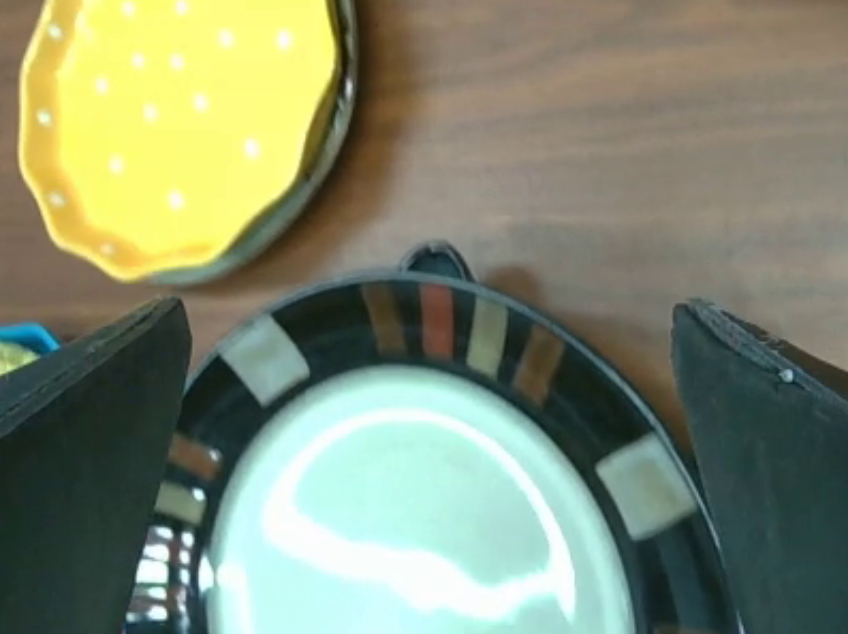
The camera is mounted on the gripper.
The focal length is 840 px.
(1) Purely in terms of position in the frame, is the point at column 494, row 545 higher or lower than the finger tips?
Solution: lower
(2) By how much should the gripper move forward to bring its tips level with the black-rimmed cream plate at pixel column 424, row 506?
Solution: 2.2 cm
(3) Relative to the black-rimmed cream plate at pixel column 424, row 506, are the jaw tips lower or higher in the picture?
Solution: higher
